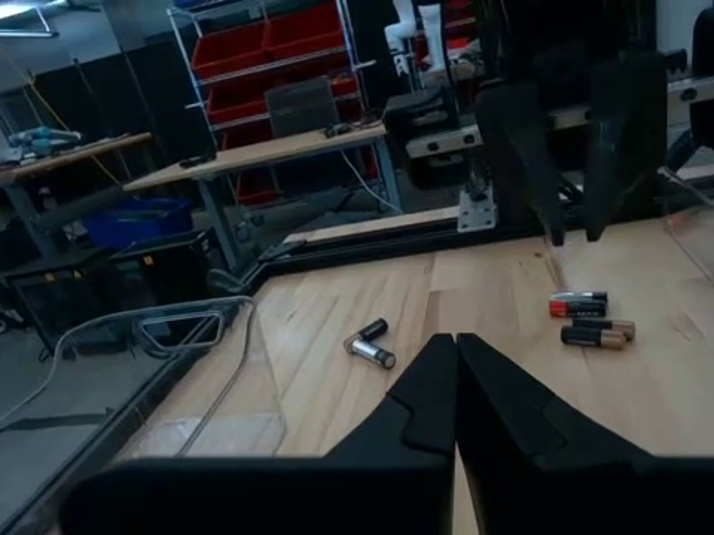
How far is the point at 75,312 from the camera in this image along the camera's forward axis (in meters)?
2.67

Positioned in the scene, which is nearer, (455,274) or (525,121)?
(525,121)

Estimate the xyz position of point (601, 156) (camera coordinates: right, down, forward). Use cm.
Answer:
(10.0, -4.5, 18.8)

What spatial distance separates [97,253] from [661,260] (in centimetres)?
277.2

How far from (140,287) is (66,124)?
2443 mm

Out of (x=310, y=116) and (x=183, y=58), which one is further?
(x=183, y=58)

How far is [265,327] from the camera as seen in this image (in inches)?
22.39

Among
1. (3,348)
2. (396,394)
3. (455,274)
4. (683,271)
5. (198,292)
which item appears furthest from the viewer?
(3,348)

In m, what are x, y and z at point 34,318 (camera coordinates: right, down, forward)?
(-1.734, 0.280, 2.778)

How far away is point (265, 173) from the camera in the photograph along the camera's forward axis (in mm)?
3557

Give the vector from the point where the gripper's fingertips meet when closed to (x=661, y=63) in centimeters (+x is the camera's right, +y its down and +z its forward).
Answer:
(10.4, -10.5, 7.8)

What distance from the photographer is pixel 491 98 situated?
0.711 ft

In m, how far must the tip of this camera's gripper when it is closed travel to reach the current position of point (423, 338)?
0.36

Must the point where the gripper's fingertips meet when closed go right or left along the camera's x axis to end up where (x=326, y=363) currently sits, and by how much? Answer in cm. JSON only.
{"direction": "left", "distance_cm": 4.9}

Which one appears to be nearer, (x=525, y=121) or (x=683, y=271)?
(x=525, y=121)

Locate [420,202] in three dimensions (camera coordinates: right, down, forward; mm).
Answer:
(431, -435, 3230)

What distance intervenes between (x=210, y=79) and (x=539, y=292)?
358.6cm

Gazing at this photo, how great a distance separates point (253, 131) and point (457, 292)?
330.8cm

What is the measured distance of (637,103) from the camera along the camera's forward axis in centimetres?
19.2

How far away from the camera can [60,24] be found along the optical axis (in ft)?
13.97

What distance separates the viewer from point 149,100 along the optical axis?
388.6 cm

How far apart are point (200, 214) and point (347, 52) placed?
60.17 inches

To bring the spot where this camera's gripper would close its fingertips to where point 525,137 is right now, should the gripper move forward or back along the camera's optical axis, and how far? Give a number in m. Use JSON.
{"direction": "forward", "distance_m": 0.099}

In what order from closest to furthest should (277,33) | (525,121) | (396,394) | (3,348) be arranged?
(396,394), (525,121), (3,348), (277,33)

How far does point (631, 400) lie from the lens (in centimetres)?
31.4

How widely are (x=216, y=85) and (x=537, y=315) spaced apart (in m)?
3.65

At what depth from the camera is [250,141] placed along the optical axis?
3.61 metres
